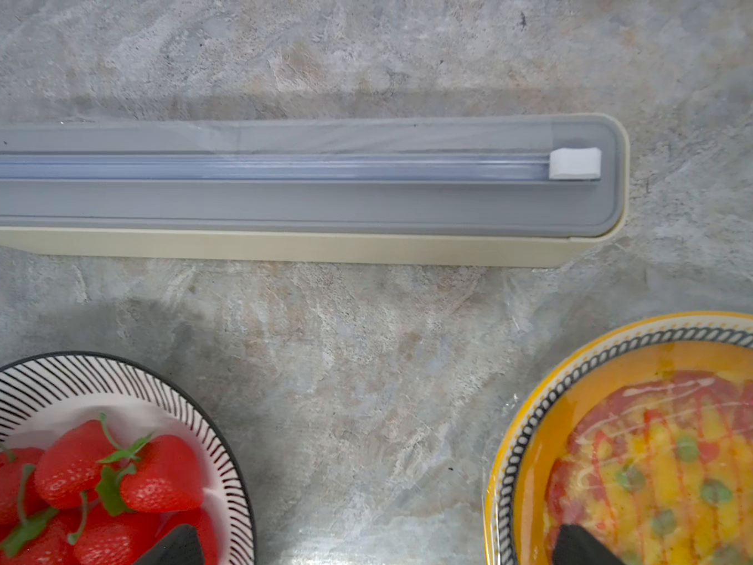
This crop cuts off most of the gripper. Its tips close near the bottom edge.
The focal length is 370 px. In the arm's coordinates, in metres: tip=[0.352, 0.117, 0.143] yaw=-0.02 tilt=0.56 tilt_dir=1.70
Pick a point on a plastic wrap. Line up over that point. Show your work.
Plastic wrap: at (727, 448)
Spot straight below the gripper: (408, 442)
Offset right in the image ≈ 0.166 m
Offset up in the image ≈ 0.005 m
Image right, in the arm's axes = (cos(yaw), sin(yaw)) = (cos(-0.02), sin(-0.02)) = (1.000, -0.020)
Image up, in the arm's axes = (-sin(yaw), cos(yaw)) = (0.020, 1.000)
Move = offset right * image right + offset up * image up = 0.166 * (1.000, -0.020) + 0.005 * (0.020, 1.000) = (0.166, 0.002) m
New position = tip + move = (0.352, 0.117) + (0.166, 0.002) = (0.518, 0.119) m
Distance to move = sqrt(0.166^2 + 0.002^2) = 0.166 m
Lined up already (within 0.02 m)? 0.166 >= 0.02, so no
